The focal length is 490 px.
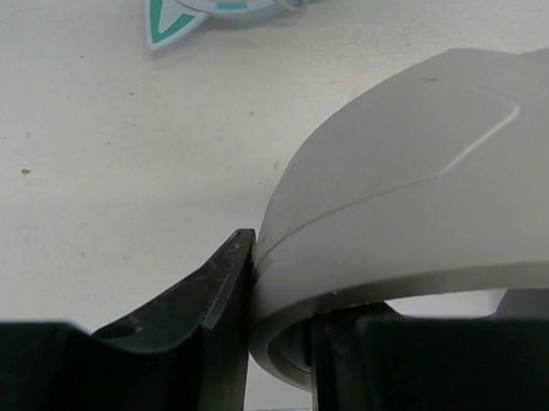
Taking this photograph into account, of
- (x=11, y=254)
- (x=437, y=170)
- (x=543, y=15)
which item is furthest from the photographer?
(x=11, y=254)

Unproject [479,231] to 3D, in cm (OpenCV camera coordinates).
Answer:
(2.8, 0.3, 6.4)

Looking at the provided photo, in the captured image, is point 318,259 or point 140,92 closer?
point 318,259

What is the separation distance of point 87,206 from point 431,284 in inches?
14.66

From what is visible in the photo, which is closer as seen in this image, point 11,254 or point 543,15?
point 543,15

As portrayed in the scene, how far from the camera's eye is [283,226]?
0.100 metres

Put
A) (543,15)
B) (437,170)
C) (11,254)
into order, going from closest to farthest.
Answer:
1. (437,170)
2. (543,15)
3. (11,254)

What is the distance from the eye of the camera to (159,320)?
83 mm

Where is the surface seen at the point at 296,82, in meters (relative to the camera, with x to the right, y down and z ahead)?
(0.018, -0.096, 0.378)

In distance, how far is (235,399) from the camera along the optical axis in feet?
0.348

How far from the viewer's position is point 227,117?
15.12 inches

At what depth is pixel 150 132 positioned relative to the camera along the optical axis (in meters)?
0.389

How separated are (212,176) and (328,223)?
311 millimetres

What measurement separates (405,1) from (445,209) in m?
0.344

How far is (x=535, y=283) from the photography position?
6.1 centimetres

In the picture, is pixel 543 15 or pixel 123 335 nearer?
pixel 123 335

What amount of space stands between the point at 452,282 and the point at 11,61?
0.413 metres

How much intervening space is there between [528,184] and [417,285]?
0.021m

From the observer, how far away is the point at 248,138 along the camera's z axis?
1.265 ft

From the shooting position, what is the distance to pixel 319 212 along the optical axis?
0.090 metres

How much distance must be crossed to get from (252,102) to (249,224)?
0.097 m

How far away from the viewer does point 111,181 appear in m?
0.396

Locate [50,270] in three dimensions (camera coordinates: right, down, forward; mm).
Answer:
(-182, 53, 408)
